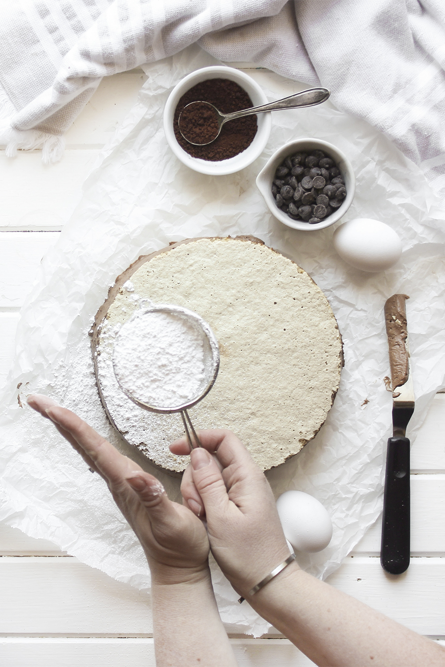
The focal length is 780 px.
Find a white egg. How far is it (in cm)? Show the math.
Location: (367, 244)
Edges: (333, 234), (401, 253)
Span in pixels = √((401 - 333)² + (253 - 234)²) = 71 px
Actual span ≈ 5.7 cm
Distance from the camera = focal length × actual span / span in pixels = 780 × 5.7 / 71 = 62.6 cm
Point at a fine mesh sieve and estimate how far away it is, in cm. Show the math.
Location: (206, 359)
Edges: (153, 305), (193, 448)
Span in pixels = √((193 - 153)² + (448 - 305)²) = 148 px
Actual span ≈ 10.6 cm
Distance from the camera = focal length × actual span / span in pixels = 780 × 10.6 / 148 = 55.9 cm
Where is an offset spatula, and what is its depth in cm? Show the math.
Location: (398, 444)
Edges: (396, 572), (400, 294)
Span in pixels = √((400 - 396)² + (572 - 294)²) = 278 px
Actual span ≈ 23.1 cm
Distance from the camera = focal length × actual span / span in pixels = 780 × 23.1 / 278 = 64.8 cm
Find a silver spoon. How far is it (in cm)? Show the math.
Location: (220, 118)
Edges: (179, 126), (329, 93)
Span in pixels = √((329 - 179)² + (126 - 93)²) = 154 px
Actual span ≈ 12.8 cm
Distance from the camera = focal length × actual span / span in pixels = 780 × 12.8 / 154 = 64.8 cm
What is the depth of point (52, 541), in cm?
64.2
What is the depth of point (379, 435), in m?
0.659
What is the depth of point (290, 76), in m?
0.665
